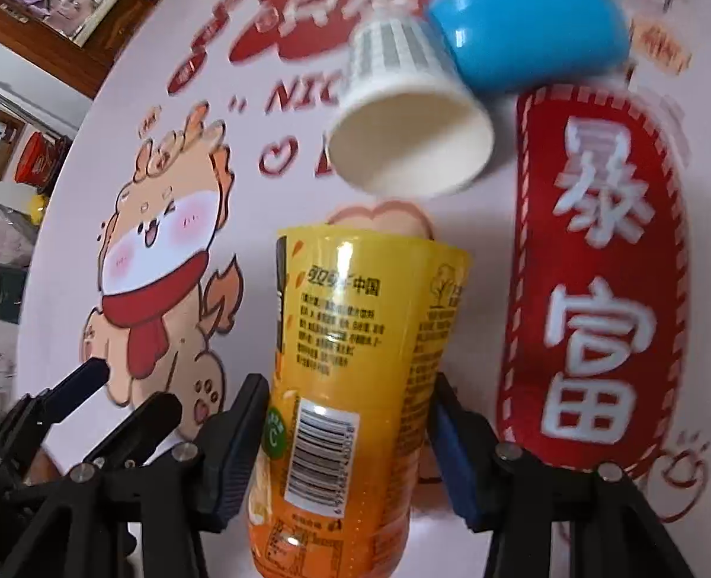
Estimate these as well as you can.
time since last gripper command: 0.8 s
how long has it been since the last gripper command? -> it's been 0.8 s since the last gripper command.
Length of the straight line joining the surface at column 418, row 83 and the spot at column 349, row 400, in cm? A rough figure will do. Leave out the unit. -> 11
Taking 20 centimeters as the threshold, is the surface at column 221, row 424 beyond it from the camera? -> no
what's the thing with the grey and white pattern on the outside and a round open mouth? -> it's a paper cup lying on its side.
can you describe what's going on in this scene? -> a black gripper is around an orange and yellow drink container above a pale surface printed with cartoon art and red designs. a paper cup lies on its side near the top, next to something shiny and blue. some blurry clutter shows past the edge of the surface at the upper left.
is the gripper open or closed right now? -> it's partly open, with its black fingers on either side of the orange and yellow container.
